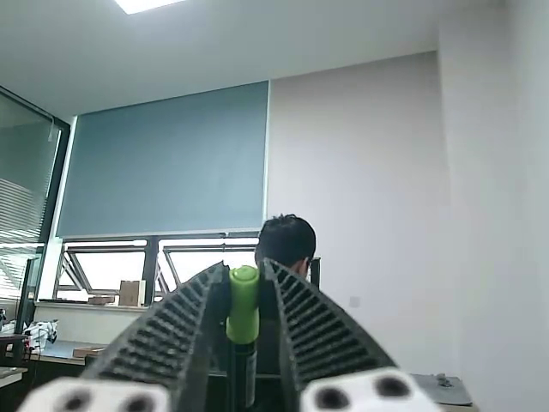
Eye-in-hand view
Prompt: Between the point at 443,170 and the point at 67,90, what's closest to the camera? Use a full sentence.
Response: Comparing the point at 443,170 with the point at 67,90, the nearer to the camera is the point at 443,170.

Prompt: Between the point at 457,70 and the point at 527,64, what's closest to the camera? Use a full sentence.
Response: Comparing the point at 457,70 with the point at 527,64, the nearer to the camera is the point at 527,64.

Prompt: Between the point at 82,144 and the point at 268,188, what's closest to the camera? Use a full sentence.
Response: Comparing the point at 82,144 with the point at 268,188, the nearer to the camera is the point at 268,188.

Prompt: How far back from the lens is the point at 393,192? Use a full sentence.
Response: In this image, the depth of the point at 393,192 is roughly 187 cm.

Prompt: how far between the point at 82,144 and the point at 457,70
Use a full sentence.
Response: The distance from the point at 82,144 to the point at 457,70 is 255 cm.

